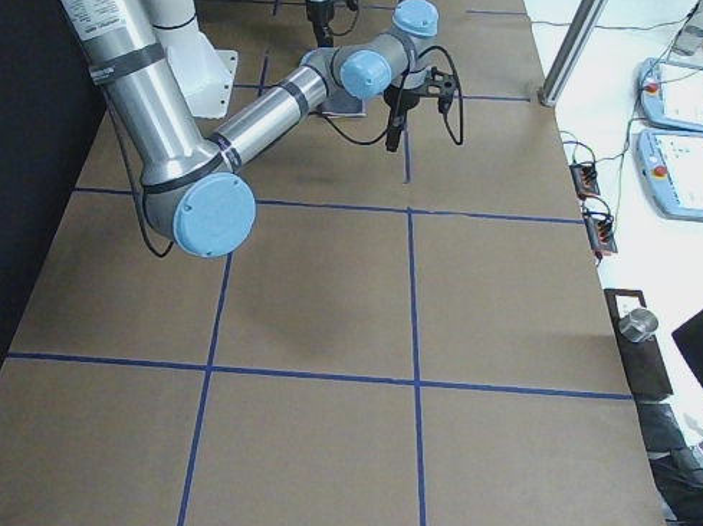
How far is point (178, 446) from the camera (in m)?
0.943
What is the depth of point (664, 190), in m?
1.359
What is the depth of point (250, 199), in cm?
72.1
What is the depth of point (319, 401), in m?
0.986
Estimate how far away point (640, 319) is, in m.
1.099
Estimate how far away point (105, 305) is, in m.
1.097
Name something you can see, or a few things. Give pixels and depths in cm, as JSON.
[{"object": "pink towel with white edge", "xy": [338, 95], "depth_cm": 97.1}, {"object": "black flat plate", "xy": [644, 364], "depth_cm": 106.4}, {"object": "silver metal cylinder", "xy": [639, 324], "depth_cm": 109.1}]
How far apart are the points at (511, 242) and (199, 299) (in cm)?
69.8
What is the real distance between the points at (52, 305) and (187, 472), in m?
0.449
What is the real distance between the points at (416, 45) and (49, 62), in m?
0.884
